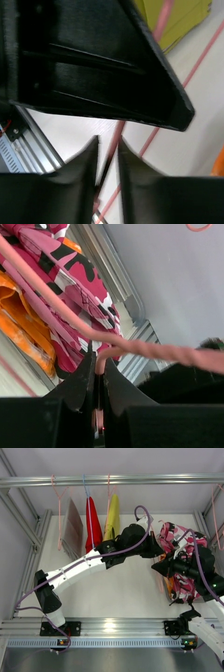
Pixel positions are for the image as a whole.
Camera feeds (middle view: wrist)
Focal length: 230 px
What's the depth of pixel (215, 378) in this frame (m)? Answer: about 0.140 m
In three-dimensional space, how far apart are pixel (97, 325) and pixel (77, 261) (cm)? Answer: about 10.4 cm
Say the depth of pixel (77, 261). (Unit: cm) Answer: about 33.6 cm
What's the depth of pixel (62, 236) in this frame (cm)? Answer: about 35.4 cm
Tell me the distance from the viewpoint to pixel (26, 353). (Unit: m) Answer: about 0.328 m
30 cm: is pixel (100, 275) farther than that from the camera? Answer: yes
